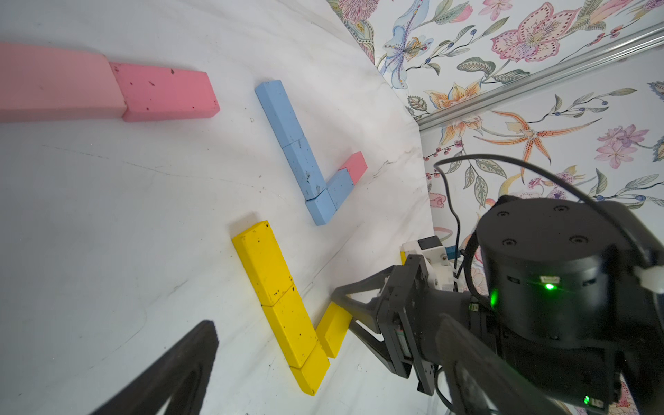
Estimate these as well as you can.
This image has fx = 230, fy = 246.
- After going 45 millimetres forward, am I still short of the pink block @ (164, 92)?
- Yes.
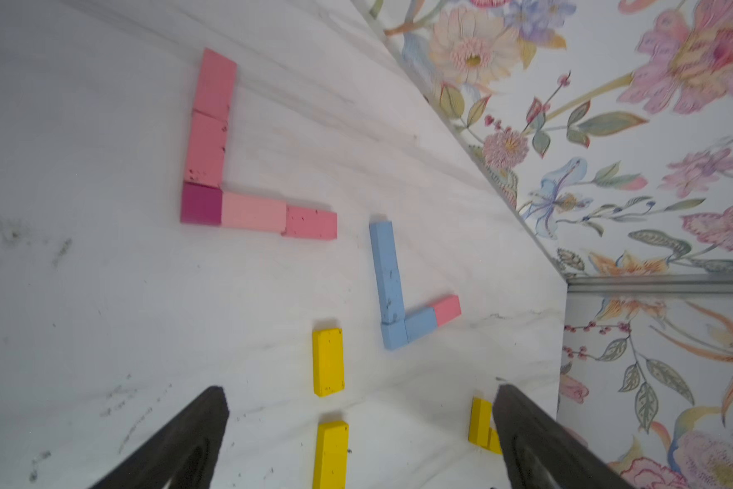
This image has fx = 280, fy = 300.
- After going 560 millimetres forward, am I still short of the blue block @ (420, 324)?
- No.
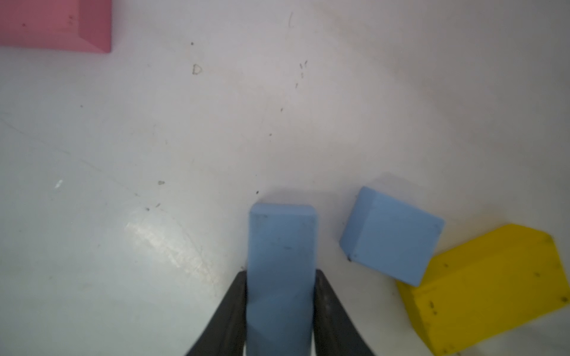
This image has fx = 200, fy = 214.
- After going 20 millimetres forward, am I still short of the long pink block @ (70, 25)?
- Yes.
